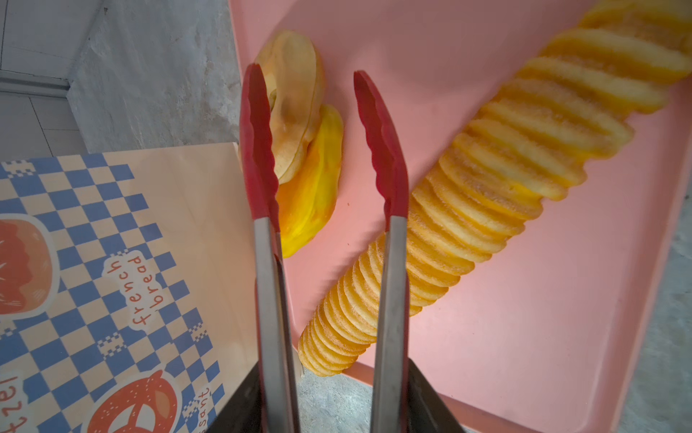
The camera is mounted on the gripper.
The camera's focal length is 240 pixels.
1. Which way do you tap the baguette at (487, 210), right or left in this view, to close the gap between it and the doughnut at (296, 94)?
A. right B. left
B
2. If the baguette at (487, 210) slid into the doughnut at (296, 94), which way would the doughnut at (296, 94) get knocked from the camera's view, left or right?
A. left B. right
A
